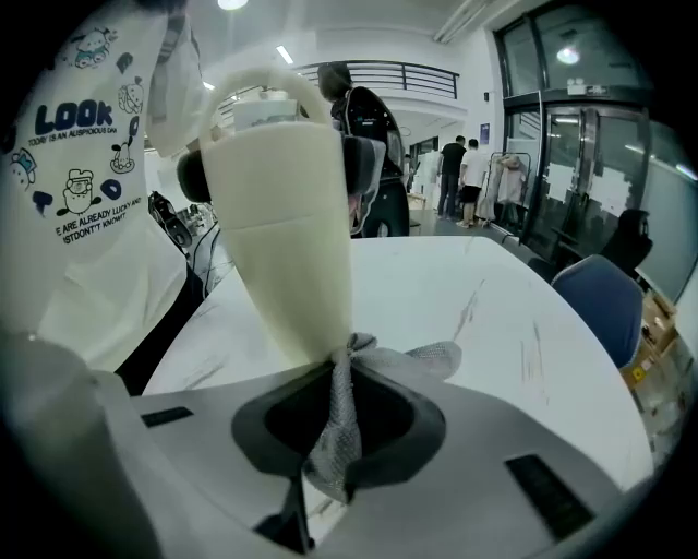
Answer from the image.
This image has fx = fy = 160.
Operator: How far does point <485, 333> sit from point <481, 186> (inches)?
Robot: 169.8 inches.
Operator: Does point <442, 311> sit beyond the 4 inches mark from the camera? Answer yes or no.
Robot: Yes.
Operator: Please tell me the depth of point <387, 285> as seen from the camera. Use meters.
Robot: 0.274 meters.
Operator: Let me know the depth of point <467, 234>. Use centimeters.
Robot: 255.7 centimeters.
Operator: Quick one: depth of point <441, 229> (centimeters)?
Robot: 273.8 centimeters.
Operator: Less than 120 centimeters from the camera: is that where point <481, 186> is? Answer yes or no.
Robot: No.
